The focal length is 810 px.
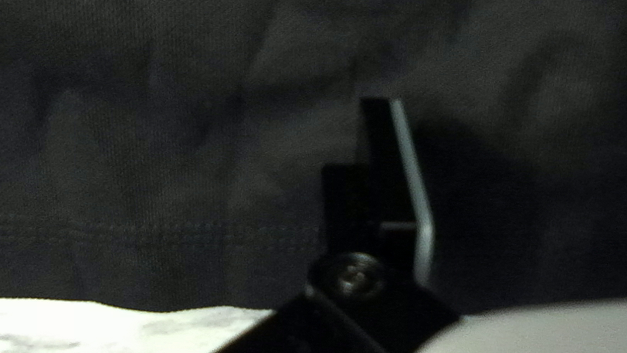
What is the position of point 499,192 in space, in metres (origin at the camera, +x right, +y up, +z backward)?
(0.038, -0.003, -0.171)

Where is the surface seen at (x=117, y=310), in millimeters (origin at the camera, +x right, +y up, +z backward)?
(-48, -32, -199)

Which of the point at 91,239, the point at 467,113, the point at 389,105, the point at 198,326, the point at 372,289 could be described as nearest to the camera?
the point at 372,289

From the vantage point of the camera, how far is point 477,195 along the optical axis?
171 millimetres

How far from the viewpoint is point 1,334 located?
20.5cm

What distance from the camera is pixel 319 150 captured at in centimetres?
16.7

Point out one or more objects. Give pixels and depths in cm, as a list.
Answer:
- t-shirt (184, 5): 15.0 cm

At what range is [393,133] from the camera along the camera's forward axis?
132 mm

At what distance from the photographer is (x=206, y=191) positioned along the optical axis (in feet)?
0.57

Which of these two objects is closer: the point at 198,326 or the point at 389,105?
the point at 389,105

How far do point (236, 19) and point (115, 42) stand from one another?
0.02 meters

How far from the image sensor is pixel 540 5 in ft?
0.49

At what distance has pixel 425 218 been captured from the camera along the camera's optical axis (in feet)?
0.38

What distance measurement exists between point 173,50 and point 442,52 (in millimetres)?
52

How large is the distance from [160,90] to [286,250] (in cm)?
4.7

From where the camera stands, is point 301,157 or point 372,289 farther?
point 301,157

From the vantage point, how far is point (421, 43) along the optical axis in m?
0.15
